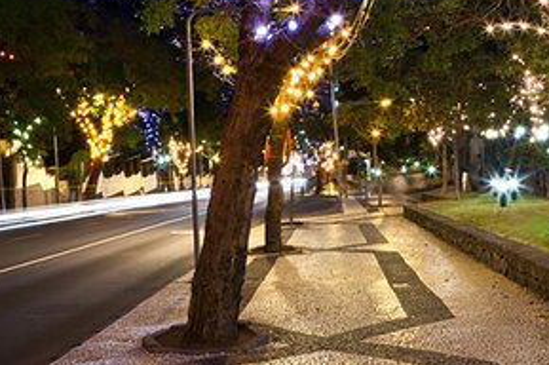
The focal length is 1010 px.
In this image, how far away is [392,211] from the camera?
124 feet

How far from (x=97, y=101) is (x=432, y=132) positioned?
15.5 meters

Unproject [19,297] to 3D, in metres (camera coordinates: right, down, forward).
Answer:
(-3.67, 1.65, 14.64)

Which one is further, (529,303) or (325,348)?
(529,303)

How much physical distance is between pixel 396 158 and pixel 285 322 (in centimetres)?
6241

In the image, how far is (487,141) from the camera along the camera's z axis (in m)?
56.5

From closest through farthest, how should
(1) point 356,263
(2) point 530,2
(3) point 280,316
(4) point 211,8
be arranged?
(3) point 280,316 < (4) point 211,8 < (1) point 356,263 < (2) point 530,2

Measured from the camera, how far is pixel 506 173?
38786mm

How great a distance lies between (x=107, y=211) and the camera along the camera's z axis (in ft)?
141

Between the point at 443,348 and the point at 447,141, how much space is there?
40.2 metres

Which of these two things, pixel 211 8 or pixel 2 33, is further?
pixel 2 33

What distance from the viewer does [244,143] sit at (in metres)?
9.97

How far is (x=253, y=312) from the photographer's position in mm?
12010

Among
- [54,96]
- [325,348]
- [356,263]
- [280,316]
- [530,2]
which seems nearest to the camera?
[325,348]

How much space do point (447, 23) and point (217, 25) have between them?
21.6 feet

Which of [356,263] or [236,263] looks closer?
[236,263]

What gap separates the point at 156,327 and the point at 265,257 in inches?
311

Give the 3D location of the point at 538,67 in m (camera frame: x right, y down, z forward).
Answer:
(5.89, -2.57, 22.58)

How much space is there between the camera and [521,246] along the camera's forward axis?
590 inches

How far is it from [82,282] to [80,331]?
200 inches

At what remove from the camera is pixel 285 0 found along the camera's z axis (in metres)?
15.6

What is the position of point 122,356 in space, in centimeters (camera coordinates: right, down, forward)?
(-143, 163, 962)

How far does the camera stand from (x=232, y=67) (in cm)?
2094
